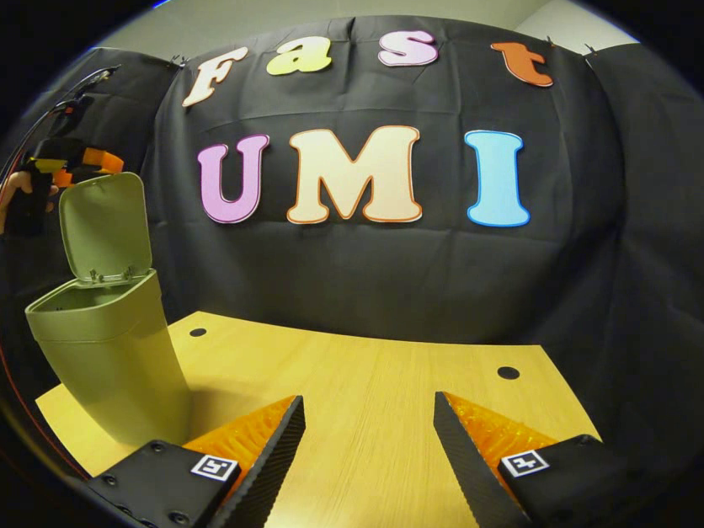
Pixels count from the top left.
**Question:** Compared to the surface at (129,327), how much farther from the lens is the surface at (580,224) in cm? Roughly is fine.
**Answer:** Roughly 33 cm

**Question:** Compared to the surface at (158,426), how much farther from the lens is the surface at (419,338) in cm? Roughly is fine.
**Answer:** Roughly 48 cm

**Question:** Distance of the surface at (242,224) from the lens in cm? Roughly is fine.
**Answer:** Roughly 77 cm

**Question:** Estimate the distance from the camera to the surface at (287,351). Use cm. Roughly is fine.
**Answer:** Roughly 66 cm

**Question:** Tell me the distance from the viewpoint to the surface at (591,371). Use cm. Roughly is fine.
**Answer:** Roughly 62 cm

